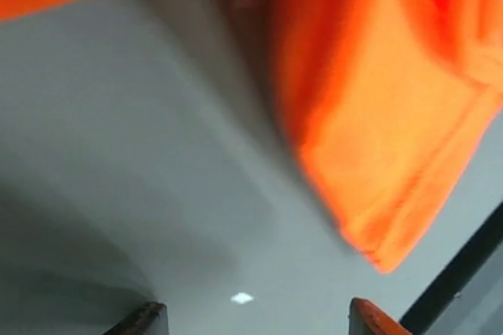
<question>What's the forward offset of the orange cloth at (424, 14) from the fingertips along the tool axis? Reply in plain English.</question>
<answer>In the gripper's forward direction, the gap from the tips to the orange cloth at (424, 14) measures 59 millimetres.</answer>
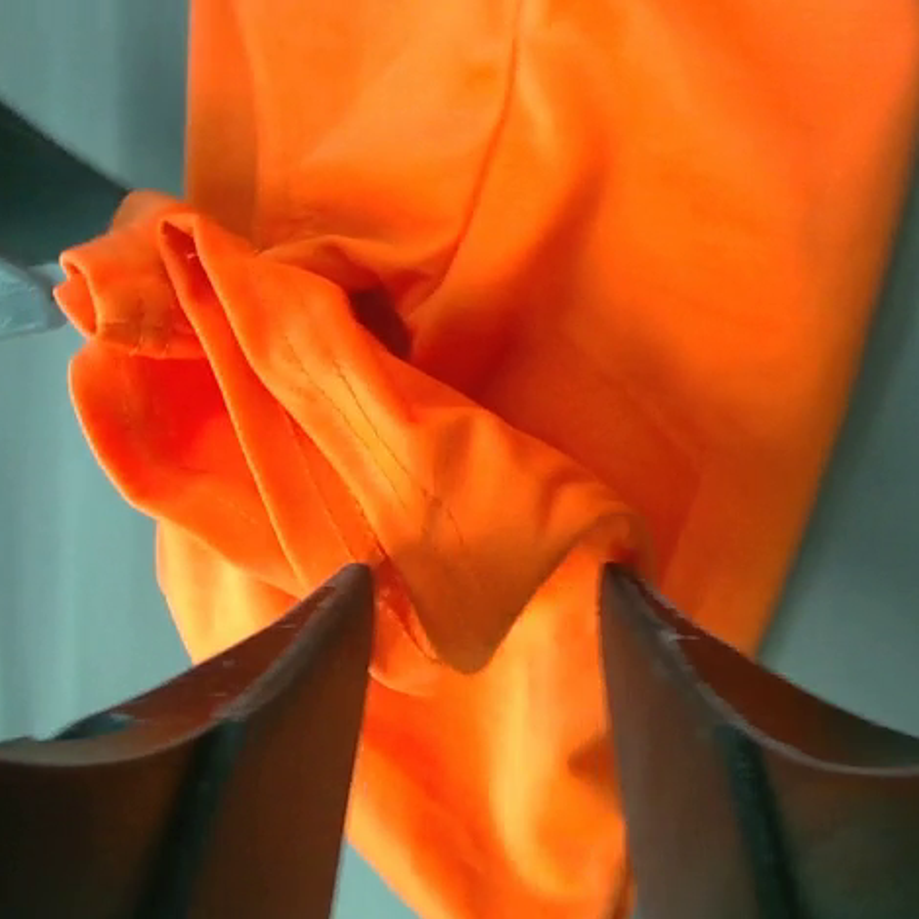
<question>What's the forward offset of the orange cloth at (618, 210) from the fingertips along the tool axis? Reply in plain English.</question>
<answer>In the gripper's forward direction, the gap from the tips to the orange cloth at (618, 210) measures 63 millimetres.</answer>
